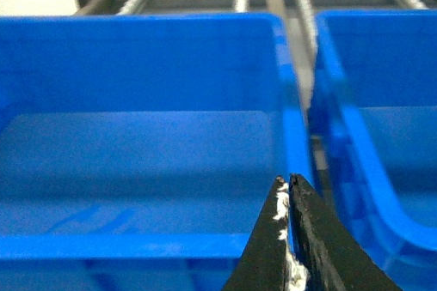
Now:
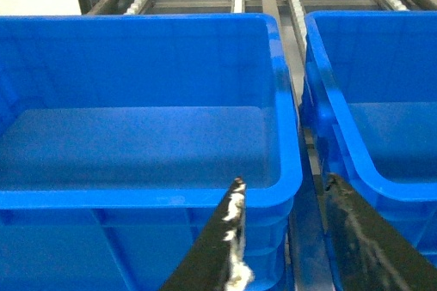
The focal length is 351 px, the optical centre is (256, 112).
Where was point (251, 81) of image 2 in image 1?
[256, 85]
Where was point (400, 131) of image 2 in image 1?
[415, 139]
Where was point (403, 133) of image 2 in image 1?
[419, 141]
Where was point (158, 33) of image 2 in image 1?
[155, 34]
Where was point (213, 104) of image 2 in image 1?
[216, 108]
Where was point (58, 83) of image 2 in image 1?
[50, 87]
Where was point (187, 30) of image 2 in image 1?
[186, 31]
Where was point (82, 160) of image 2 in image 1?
[76, 171]
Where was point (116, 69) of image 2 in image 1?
[111, 72]
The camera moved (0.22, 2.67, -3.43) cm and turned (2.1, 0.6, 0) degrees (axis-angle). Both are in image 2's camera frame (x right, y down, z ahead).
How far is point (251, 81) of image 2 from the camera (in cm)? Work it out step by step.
Same point in image 1: (256, 85)
Lens distortion: small
Corrected for the turn = (256, 85) rotated by (-2.1, -0.6, 0) degrees = (252, 98)
Shift in y = 98 - 81 = 17 px
Pixels from centre = 98 - 112 = -14 px
Depth = (focal length · move down - pixels from centre · move ahead) / shift = (351 · 2.67 - (-14) · (-3.43)) / 17 = (937.17 - 48.02) / 17 = 889.15 / 17 = 52.3 cm
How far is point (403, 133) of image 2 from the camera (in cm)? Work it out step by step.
Same point in image 1: (419, 141)
Lens distortion: small
Corrected for the turn = (419, 141) rotated by (-2.1, -0.6, 0) degrees = (415, 154)
Shift in y = 154 - 133 = 21 px
Pixels from centre = 154 - 112 = 42 px
Depth = (focal length · move down - pixels from centre · move ahead) / shift = (351 · 2.67 - 42 · (-3.43)) / 21 = (937.17 - (-144.06)) / 21 = 1081.23 / 21 = 51.5 cm
